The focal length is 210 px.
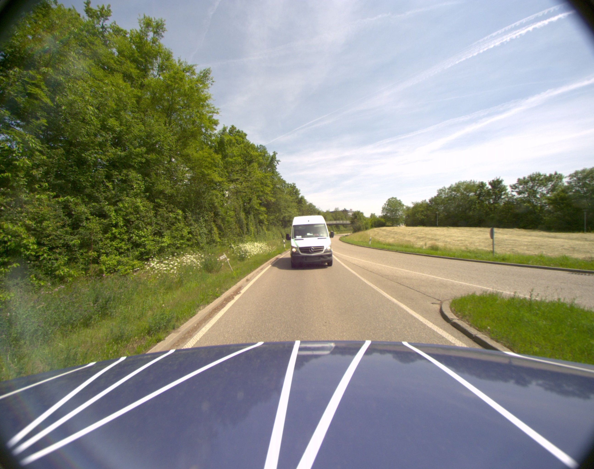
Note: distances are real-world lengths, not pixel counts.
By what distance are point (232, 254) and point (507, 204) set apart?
5381 cm

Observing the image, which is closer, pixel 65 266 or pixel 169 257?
pixel 65 266

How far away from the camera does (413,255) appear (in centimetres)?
1392

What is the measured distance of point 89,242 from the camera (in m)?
6.75

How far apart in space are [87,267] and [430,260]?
15344 mm

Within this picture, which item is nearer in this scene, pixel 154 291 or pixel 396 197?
pixel 154 291

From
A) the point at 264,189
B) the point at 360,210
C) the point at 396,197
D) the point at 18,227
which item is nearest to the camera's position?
the point at 18,227

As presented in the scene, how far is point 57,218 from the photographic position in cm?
627

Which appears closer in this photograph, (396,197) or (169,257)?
(169,257)

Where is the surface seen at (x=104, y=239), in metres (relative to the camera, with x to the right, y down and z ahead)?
(-6.95, 0.09, 7.50)

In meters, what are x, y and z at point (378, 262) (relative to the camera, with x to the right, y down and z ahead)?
(4.40, 1.39, 11.48)

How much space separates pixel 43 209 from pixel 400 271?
11.9m

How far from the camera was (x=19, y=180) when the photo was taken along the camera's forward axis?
17.7ft

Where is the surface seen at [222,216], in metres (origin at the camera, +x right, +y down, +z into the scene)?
(-5.98, -1.64, 16.55)

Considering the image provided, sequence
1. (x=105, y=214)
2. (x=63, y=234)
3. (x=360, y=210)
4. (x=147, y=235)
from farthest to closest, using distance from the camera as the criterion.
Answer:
(x=360, y=210) → (x=147, y=235) → (x=105, y=214) → (x=63, y=234)

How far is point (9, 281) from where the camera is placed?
533 cm

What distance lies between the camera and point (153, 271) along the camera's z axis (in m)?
8.07

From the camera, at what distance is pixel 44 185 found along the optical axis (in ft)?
20.5

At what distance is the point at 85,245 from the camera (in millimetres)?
6957

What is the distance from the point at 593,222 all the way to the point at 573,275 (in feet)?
122

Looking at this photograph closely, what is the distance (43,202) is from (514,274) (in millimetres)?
15746

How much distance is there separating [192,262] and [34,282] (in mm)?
4418

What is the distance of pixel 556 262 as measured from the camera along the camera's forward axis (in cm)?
879
